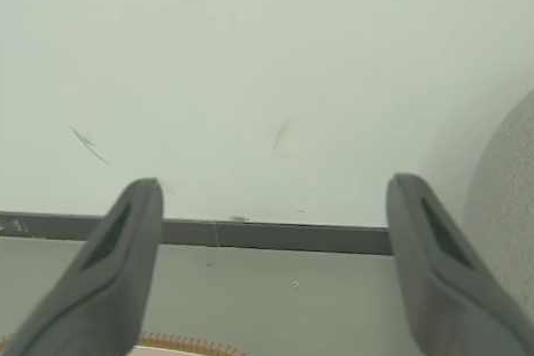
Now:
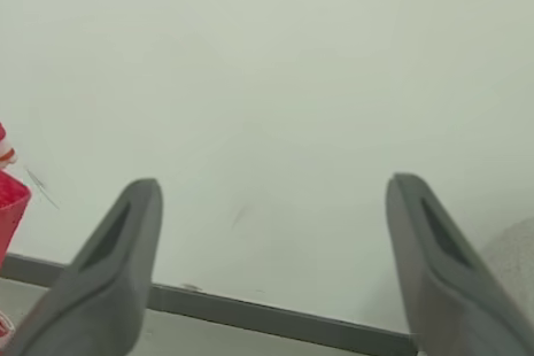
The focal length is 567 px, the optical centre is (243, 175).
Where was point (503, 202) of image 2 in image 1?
[523, 84]
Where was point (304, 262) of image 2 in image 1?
[343, 175]
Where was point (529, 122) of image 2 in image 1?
out of view
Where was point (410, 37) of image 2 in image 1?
out of view
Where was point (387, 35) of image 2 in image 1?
out of view
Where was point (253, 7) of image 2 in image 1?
out of view
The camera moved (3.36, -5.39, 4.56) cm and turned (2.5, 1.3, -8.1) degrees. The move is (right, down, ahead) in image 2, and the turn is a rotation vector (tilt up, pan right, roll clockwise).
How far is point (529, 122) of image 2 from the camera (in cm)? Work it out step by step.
Match in image 1: out of view, so can't triangulate
Depth ≈ 48.6 cm
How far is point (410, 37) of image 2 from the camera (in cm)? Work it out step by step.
Match in image 1: out of view, so can't triangulate
Depth ≈ 47.5 cm
